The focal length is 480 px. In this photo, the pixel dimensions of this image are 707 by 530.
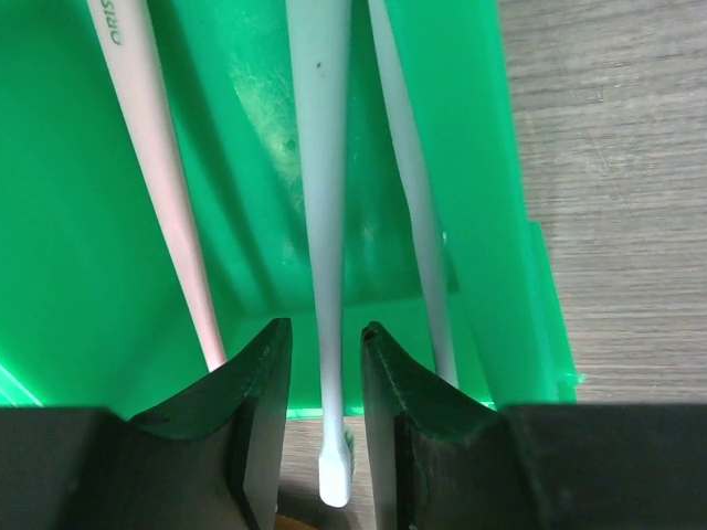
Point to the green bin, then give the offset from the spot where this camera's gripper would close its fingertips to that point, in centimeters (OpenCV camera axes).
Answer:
(2, 166), offset (-7.3, -4.3, -4.0)

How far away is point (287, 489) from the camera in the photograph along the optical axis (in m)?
0.277

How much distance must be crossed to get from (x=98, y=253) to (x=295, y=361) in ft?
0.238

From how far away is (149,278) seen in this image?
0.147 meters

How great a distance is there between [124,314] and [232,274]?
0.047 meters

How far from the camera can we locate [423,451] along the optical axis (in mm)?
52

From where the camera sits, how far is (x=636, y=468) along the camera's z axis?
0.032m

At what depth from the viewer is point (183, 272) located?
0.138 m

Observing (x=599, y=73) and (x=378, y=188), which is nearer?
(x=599, y=73)

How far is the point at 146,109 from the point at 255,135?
0.108 feet

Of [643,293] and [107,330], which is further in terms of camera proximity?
[643,293]

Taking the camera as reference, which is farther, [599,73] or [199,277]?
[199,277]

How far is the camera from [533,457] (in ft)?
0.107

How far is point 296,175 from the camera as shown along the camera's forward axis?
0.148 meters

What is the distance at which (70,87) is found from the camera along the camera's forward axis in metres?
0.129

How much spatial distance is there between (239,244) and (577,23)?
0.118 meters

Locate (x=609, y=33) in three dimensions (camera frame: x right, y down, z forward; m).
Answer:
(0.059, -0.053, 0.113)

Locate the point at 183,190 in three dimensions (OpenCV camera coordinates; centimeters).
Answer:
(-4.8, -2.1, 13.2)
